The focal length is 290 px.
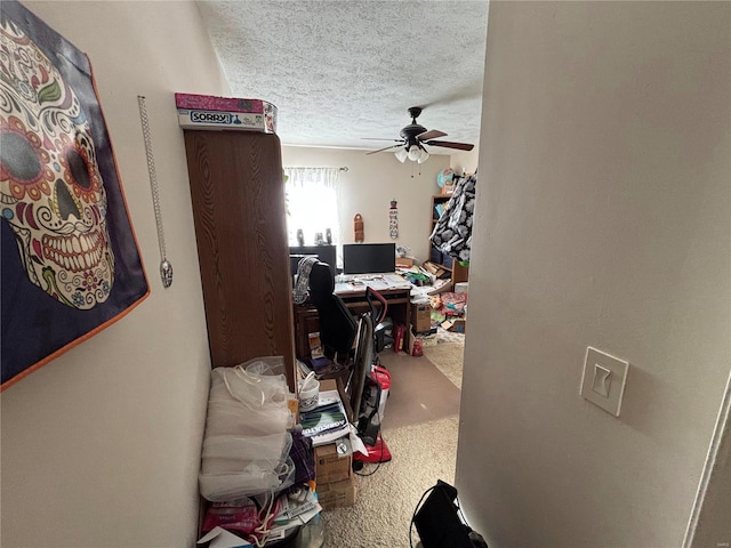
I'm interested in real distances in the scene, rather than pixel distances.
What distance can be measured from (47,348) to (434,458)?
197 centimetres

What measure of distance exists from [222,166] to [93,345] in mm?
829

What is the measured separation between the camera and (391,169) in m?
4.45

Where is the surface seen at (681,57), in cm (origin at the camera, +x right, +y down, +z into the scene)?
(49, -34, 45)

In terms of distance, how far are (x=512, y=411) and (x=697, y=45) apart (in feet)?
2.85

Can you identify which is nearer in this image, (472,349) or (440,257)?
(472,349)

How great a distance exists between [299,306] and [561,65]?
2369 millimetres

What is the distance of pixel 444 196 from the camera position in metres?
4.58

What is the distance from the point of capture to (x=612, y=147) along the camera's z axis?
21.7 inches

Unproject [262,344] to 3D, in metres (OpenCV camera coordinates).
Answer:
(-0.45, 0.30, 1.25)

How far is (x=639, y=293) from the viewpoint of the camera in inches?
20.7

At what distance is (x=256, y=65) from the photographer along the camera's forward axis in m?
1.84

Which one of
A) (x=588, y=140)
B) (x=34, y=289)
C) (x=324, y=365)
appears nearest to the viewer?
(x=34, y=289)

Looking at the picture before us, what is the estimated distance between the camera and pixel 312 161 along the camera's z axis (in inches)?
165

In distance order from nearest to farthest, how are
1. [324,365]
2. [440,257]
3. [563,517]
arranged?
[563,517]
[324,365]
[440,257]

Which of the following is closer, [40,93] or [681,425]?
[40,93]

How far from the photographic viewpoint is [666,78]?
0.47 metres

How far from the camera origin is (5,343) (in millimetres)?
281

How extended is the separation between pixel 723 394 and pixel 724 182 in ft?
1.02

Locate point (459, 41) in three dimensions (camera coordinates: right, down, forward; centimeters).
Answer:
(52, -128, 158)

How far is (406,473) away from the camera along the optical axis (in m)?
1.69

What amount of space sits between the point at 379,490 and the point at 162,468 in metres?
1.29
